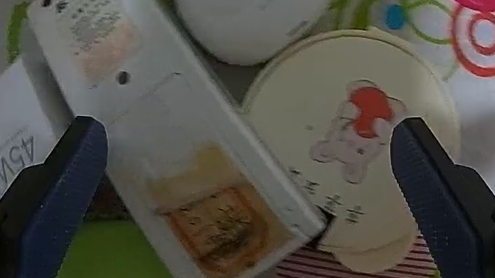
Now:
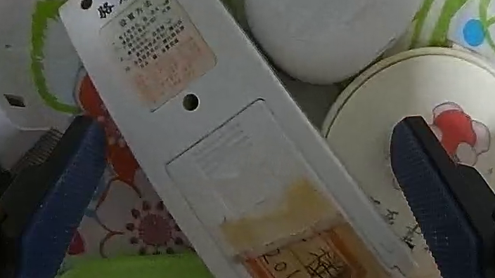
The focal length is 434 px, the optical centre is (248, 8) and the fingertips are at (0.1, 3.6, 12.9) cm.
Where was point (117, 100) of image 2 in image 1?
[67, 79]
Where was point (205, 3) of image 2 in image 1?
out of view
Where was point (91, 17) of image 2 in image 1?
[50, 13]
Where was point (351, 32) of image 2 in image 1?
[264, 16]
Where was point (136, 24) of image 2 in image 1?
[83, 17]
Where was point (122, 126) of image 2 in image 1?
[71, 102]
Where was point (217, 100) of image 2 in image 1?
[143, 75]
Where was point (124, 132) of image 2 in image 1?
[72, 107]
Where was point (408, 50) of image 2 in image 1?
[324, 33]
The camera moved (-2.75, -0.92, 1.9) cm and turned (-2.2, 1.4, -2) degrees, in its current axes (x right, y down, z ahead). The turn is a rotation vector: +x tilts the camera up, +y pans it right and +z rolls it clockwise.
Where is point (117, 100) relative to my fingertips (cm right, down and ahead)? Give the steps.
Same point in image 1: (67, 79)
Lens distortion: too large to triangulate
Estimated depth: about 11.4 cm
Right of the camera: about -3.6 cm
Down from the camera: about 2.5 cm
From the fingertips = (right, down, depth) - fingertips = (-3.6, 2.5, 11.4) - (0.1, 3.6, 12.9) = (-3.7, -1.1, -1.5) cm
Would closing now pinch that exact spot? maybe
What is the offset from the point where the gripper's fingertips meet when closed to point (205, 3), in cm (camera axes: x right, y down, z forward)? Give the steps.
Same point in image 1: out of view, so can't triangulate
Estimated depth: about 11.7 cm
Right of the camera = (x - centre x) * depth / focal length = (205 - 248) * 11.7 / 434 = -1.2 cm
Down from the camera = (y - centre y) * depth / focal length = (3 - 8) * 11.7 / 434 = -0.1 cm
From the fingertips = (right, down, depth) - fingertips = (-1.2, -0.1, 11.7) - (0.1, 3.6, 12.9) = (-1.3, -3.7, -1.2) cm
Would closing now pinch that exact spot? no
